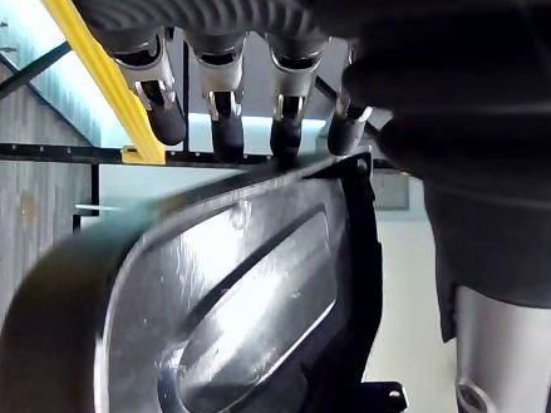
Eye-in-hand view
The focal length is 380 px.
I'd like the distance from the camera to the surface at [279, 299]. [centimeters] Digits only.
19.3
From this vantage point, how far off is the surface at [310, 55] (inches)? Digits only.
4.5
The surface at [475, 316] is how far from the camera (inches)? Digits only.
2.6
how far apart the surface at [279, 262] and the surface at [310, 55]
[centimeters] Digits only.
10.7
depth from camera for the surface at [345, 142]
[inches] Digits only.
6.1
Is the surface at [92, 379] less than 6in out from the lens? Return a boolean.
true
